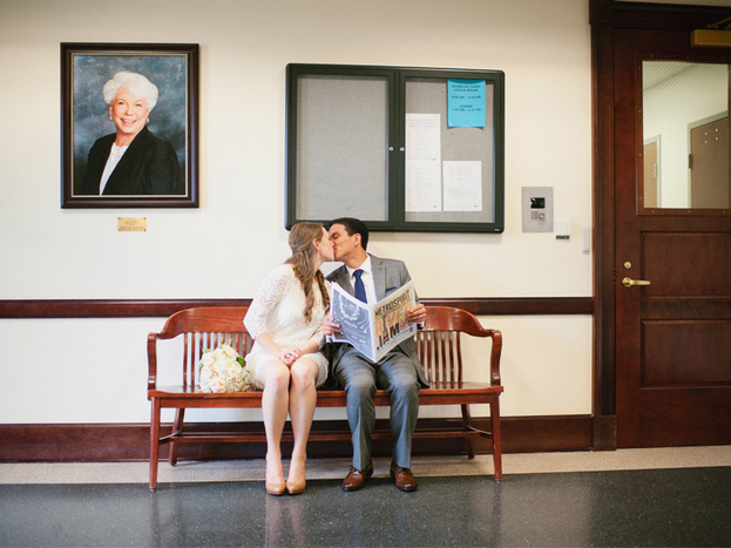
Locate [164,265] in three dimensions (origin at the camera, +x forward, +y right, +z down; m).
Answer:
(3.27, -1.12, -0.05)

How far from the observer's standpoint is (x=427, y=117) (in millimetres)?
3366

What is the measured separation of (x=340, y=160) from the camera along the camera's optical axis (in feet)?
10.9

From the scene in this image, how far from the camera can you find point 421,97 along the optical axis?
11.0ft

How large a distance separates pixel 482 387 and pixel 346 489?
2.68 ft

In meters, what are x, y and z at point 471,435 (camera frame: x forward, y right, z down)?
(3.00, 0.54, 0.83)

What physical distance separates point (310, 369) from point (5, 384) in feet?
5.93

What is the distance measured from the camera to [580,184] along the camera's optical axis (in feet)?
11.3

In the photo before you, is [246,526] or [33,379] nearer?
[246,526]

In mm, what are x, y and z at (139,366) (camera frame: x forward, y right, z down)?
(3276, -1264, 518)

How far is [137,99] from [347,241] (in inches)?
56.5

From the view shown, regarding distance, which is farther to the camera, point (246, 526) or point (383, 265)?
point (383, 265)

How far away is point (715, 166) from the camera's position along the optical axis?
139 inches

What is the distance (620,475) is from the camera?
2954mm

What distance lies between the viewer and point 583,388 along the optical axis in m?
3.46

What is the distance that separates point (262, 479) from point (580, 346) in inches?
76.7

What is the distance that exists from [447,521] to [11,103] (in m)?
3.11

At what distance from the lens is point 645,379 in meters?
3.49

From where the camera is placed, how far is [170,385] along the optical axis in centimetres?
323

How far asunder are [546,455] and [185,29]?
3141 mm
